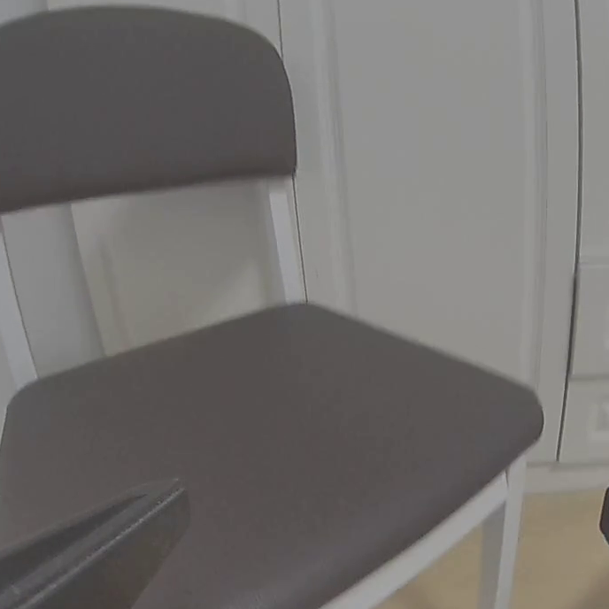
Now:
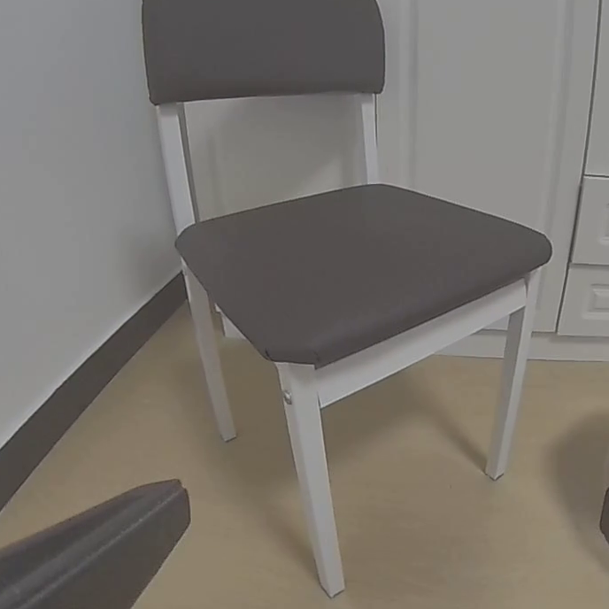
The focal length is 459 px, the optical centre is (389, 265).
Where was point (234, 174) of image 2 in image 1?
[135, 291]
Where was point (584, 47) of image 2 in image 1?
[564, 91]
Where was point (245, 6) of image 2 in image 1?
[83, 73]
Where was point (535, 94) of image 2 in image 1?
[503, 160]
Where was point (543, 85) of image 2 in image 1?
[514, 147]
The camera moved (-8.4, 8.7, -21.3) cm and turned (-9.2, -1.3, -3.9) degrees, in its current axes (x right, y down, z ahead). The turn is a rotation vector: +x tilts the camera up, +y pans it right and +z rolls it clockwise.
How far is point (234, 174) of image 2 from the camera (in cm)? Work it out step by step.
In image 1: (135, 291)
Lens distortion: too large to triangulate
Depth ~ 90.8 cm
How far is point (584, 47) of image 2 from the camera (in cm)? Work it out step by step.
In image 1: (564, 91)
Lens distortion: too large to triangulate
Depth ~ 73.4 cm
